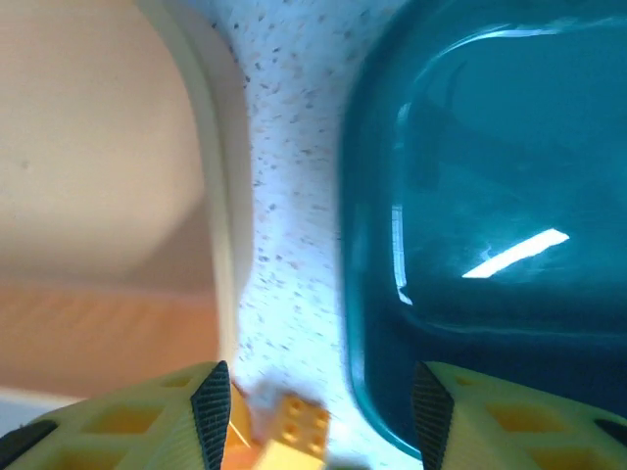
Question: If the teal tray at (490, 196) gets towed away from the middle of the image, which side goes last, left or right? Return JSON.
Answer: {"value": "left"}

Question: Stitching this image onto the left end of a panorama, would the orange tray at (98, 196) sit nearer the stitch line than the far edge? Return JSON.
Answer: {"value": "no"}

